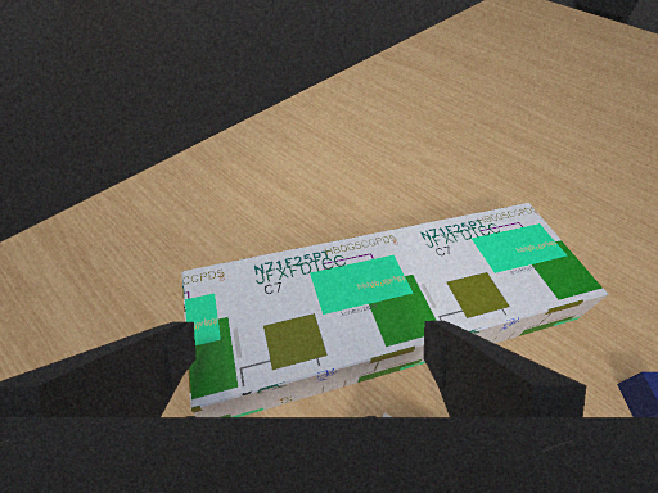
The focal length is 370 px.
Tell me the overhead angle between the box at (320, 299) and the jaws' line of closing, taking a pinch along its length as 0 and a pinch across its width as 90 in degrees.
About 17°
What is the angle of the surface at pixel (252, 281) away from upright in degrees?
About 90°
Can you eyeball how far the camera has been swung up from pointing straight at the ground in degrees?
About 38°
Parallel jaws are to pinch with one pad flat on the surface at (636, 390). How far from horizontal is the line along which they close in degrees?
About 0°
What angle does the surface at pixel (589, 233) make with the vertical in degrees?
About 90°
